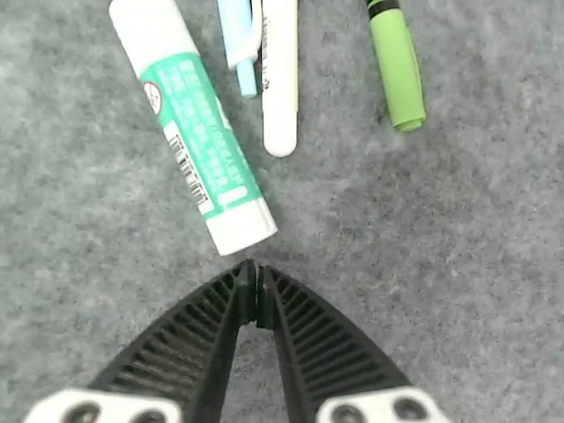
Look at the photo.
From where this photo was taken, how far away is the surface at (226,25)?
about 13.2 centimetres
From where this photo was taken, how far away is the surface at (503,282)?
about 15.4 centimetres
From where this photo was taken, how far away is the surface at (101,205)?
about 12.8 centimetres
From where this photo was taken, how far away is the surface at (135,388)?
about 7.9 centimetres
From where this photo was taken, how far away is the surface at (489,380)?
about 15.1 centimetres
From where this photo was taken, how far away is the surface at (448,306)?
about 14.9 centimetres
